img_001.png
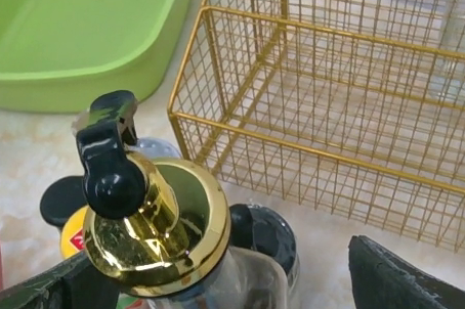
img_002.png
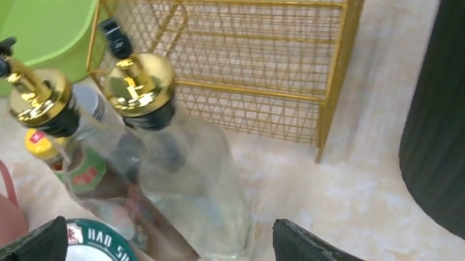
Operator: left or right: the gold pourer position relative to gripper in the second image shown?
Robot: Left
